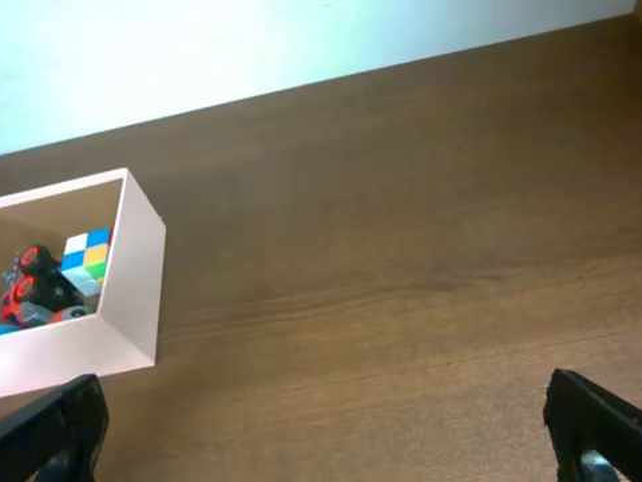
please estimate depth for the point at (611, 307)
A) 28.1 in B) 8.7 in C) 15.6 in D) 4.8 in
C) 15.6 in
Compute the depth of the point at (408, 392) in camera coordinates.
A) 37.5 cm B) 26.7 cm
A) 37.5 cm
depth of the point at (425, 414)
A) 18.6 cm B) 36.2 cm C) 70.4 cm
B) 36.2 cm
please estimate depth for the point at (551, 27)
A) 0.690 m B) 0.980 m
A) 0.690 m
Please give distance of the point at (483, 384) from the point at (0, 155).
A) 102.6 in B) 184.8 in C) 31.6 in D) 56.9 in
C) 31.6 in
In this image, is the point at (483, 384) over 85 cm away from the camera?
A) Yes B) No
B) No
